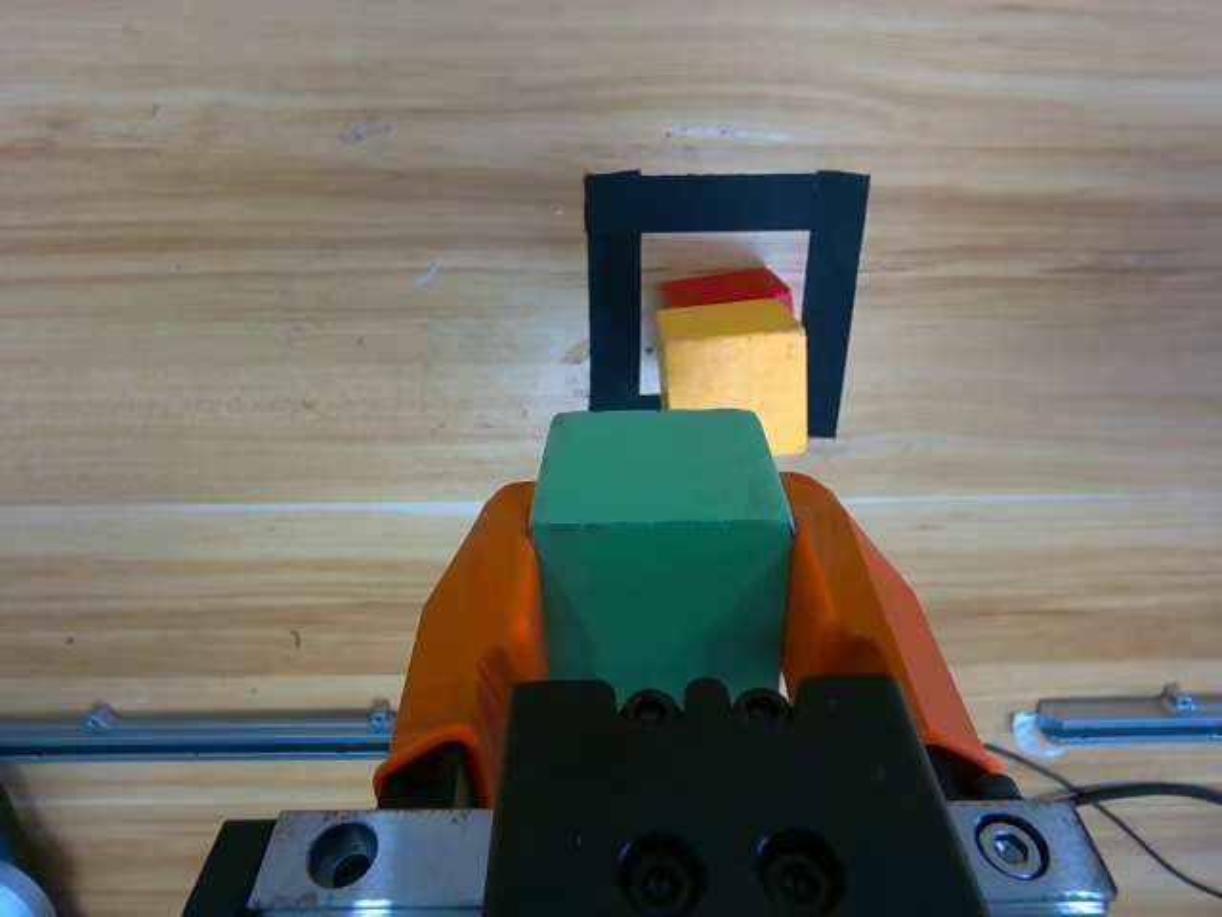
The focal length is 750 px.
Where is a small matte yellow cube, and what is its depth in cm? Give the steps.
Position in the image: (736, 354)
Edges: (661, 377), (804, 377)
Span in pixels = 804 - 661 = 143 px
True span ~ 4.1 cm
Distance from the camera = focal length * true span / span in pixels = 750 * 4.1 / 143 = 21.5 cm
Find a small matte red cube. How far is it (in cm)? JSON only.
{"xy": [745, 285], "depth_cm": 26.4}
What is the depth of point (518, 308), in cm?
28.6
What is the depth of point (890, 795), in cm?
6.6
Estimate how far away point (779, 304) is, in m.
0.24
